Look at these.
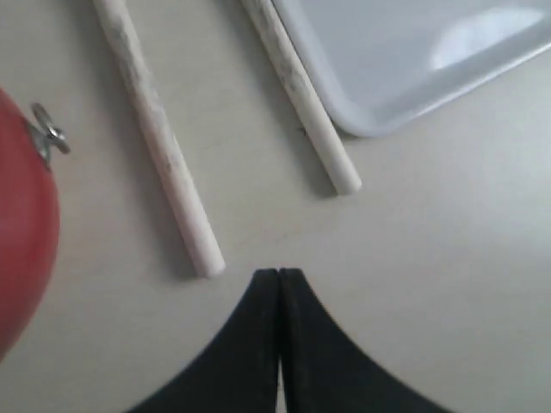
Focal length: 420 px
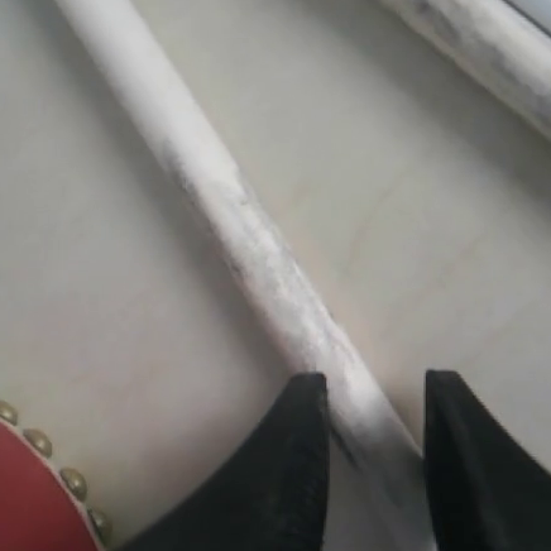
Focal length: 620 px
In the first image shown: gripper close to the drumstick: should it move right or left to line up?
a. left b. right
a
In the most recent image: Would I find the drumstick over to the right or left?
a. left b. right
b
